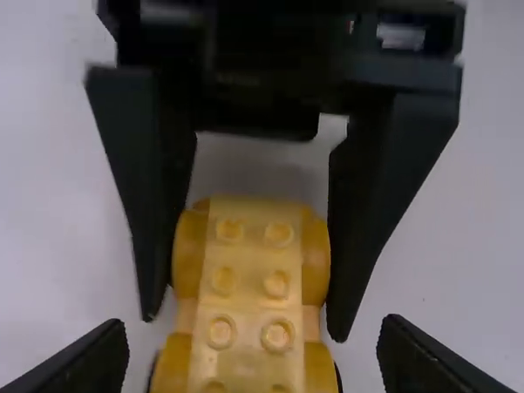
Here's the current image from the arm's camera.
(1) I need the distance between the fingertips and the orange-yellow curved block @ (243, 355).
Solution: About 0.9 cm.
